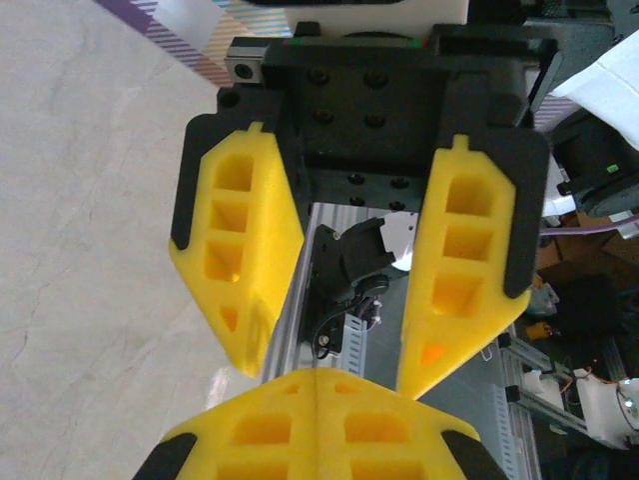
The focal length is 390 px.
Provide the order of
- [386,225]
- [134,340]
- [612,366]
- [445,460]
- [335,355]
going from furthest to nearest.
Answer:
[612,366] → [335,355] → [386,225] → [134,340] → [445,460]

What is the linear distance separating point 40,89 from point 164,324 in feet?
1.002

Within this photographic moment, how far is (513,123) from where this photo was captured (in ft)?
0.311

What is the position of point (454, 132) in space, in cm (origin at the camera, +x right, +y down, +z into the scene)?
(3.5, -2.7, 9.6)

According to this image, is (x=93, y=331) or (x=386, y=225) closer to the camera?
(x=93, y=331)

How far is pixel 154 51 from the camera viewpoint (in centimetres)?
57.7

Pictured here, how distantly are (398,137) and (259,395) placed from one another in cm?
8.7

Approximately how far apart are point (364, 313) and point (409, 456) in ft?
1.868

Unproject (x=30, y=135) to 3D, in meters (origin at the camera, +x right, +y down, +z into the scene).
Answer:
(-0.305, -0.114, 0.417)

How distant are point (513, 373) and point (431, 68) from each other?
88.3 centimetres

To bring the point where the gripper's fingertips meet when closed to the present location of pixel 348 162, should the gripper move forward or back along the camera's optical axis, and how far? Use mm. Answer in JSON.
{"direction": "forward", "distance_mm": 46}

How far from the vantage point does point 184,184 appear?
0.344ft

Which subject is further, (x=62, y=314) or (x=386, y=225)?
(x=386, y=225)

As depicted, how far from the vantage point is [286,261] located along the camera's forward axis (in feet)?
0.406

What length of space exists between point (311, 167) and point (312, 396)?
87 millimetres

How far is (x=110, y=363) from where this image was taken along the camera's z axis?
0.375 meters

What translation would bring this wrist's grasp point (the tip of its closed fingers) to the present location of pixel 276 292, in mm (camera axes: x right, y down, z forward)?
(-12, -20, 22)

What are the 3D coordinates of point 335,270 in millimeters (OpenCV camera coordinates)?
(31, 41, 547)

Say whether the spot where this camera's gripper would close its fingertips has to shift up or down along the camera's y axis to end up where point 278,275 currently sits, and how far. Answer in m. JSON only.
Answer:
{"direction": "up", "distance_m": 0.025}

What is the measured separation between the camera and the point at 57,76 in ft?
1.522

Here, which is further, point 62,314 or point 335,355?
point 335,355

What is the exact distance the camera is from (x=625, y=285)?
104.92 inches

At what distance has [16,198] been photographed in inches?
15.09

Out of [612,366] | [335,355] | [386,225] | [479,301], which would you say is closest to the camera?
[479,301]

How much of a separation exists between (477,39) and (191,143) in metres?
0.084

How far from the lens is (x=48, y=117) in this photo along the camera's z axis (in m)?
0.437

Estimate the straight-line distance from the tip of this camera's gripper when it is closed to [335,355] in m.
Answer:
0.474
